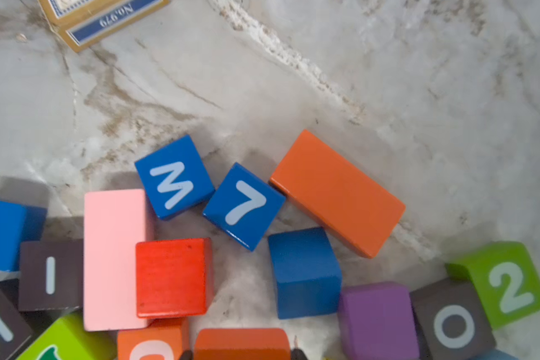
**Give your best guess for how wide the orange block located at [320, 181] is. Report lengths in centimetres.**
About 3.1 cm

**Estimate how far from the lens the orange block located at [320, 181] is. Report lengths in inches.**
About 5.2 in

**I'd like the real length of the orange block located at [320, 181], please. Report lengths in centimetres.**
About 5.9 cm

